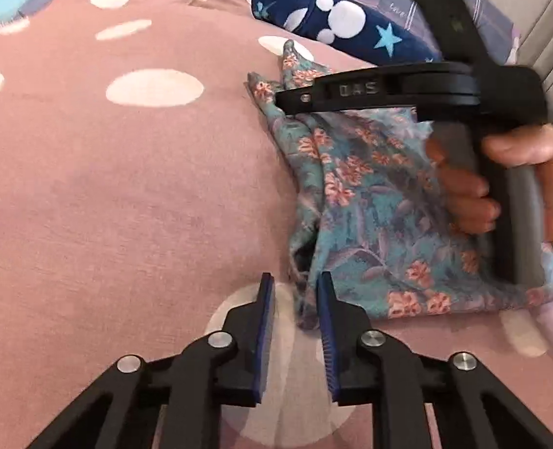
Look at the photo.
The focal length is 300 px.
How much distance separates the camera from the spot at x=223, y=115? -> Around 18.0 cm
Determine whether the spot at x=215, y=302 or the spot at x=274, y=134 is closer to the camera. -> The spot at x=215, y=302
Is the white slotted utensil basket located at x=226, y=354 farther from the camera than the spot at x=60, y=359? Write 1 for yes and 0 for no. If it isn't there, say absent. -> absent
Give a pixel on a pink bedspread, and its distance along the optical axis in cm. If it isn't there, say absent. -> x=80, y=190, 11.4 cm
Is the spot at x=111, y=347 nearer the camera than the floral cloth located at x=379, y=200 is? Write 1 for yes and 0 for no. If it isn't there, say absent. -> 1
